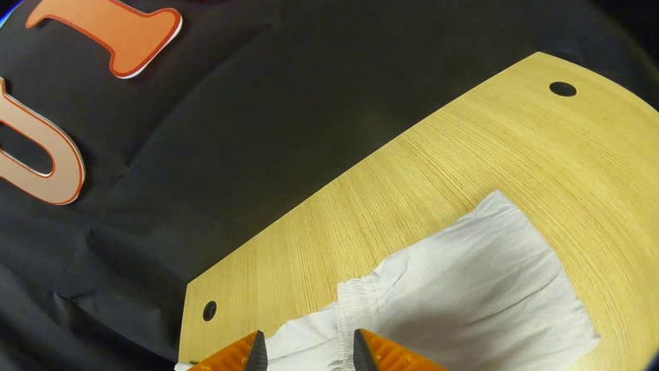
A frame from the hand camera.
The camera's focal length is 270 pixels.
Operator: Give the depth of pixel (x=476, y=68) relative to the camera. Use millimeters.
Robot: 426 millimeters
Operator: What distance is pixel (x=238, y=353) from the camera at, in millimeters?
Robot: 95 millimeters
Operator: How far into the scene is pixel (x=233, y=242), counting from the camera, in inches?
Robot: 24 inches
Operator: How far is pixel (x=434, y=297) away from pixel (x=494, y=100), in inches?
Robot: 15 inches
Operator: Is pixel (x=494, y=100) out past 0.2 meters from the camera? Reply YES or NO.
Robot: YES
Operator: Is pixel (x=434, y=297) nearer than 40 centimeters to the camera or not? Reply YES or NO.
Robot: YES
